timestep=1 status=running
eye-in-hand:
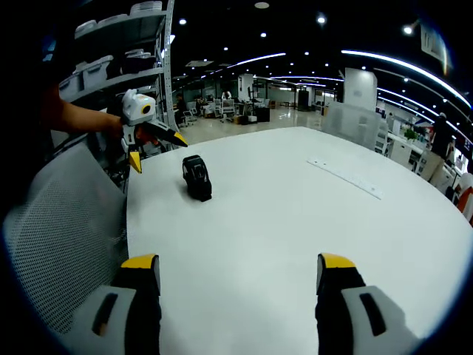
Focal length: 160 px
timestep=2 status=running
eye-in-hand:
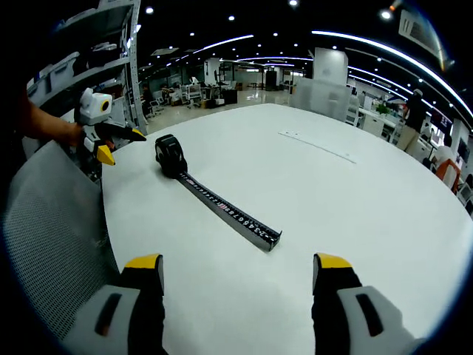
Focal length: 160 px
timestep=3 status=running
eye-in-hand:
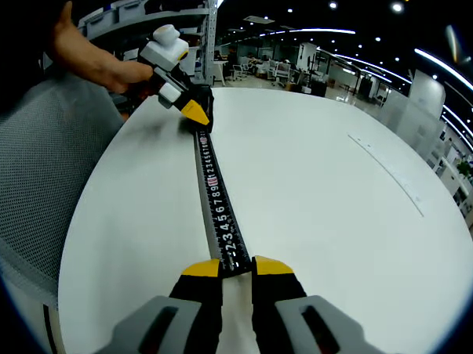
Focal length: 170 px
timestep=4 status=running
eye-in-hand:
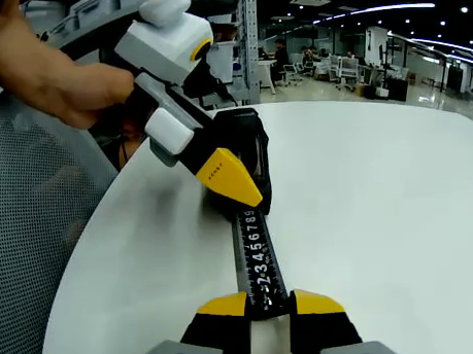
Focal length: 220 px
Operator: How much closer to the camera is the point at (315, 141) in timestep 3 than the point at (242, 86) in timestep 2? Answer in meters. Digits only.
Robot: 4.977
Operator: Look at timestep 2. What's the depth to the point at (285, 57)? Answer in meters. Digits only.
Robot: 4.591
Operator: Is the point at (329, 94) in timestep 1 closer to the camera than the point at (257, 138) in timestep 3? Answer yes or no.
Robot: no
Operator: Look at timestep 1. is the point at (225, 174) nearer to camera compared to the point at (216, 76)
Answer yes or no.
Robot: yes
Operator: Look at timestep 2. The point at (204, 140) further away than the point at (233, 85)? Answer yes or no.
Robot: no
